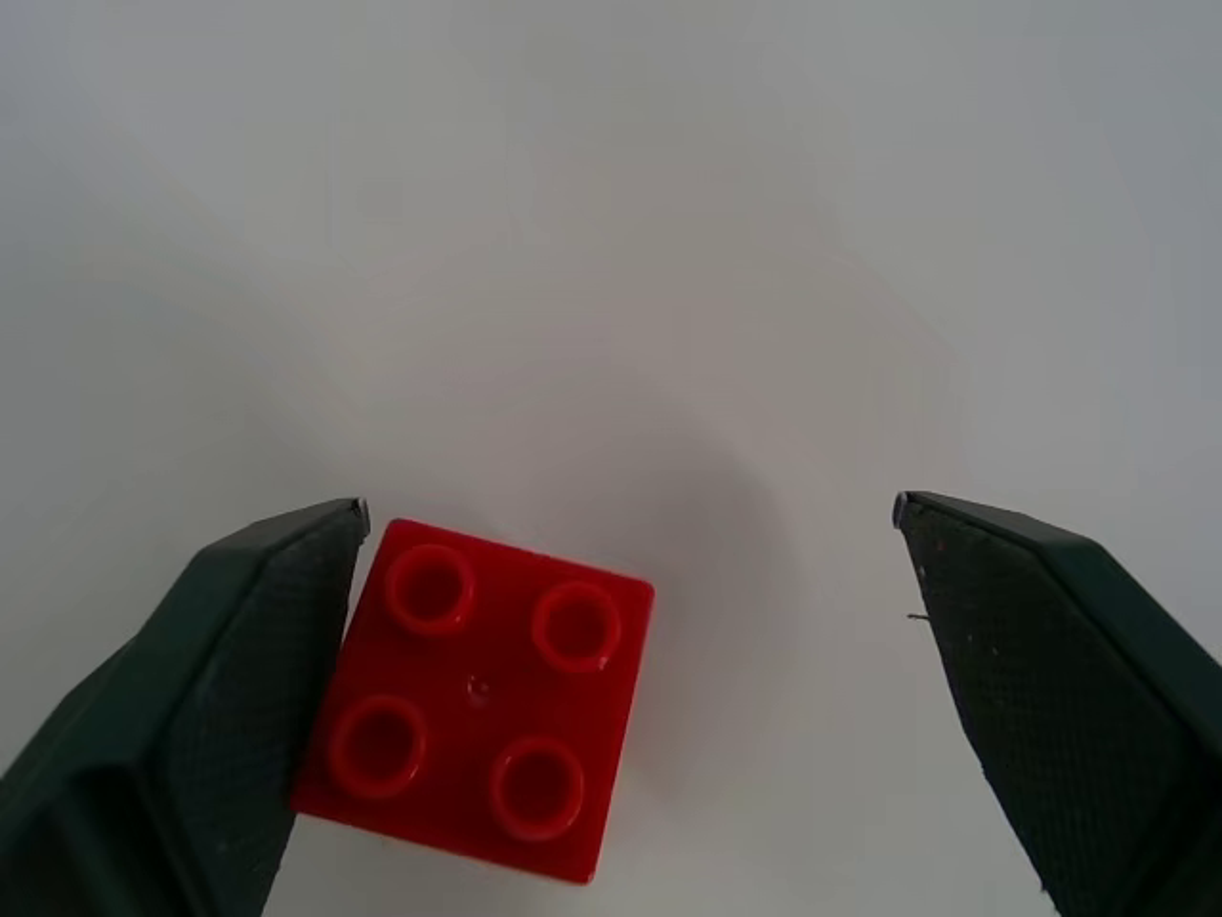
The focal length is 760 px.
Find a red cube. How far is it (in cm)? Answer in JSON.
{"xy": [472, 721], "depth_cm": 8.3}
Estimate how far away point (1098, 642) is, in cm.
6.4
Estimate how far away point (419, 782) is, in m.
0.080
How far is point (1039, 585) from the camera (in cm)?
7.1
